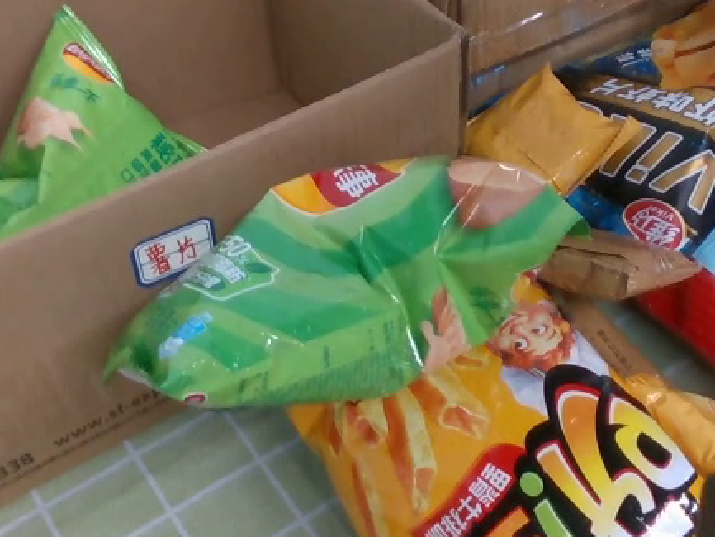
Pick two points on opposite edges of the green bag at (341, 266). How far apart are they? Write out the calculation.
Actual size: about 9.3 cm
Endpoints: (330, 171), (358, 397)
Apparent size = sqrt((358 - 330)^2 + (397 - 171)^2) = 228 px
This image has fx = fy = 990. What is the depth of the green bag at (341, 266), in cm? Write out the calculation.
Depth = focal length * actual size / apparent size = 990 * 9.3 / 228 = 40.4 cm
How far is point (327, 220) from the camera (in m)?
0.386
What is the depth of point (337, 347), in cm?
36.0
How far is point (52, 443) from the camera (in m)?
0.476
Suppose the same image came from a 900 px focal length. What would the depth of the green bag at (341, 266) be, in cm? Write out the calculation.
Depth = focal length * actual size / apparent size = 900 * 9.3 / 228 = 36.7 cm
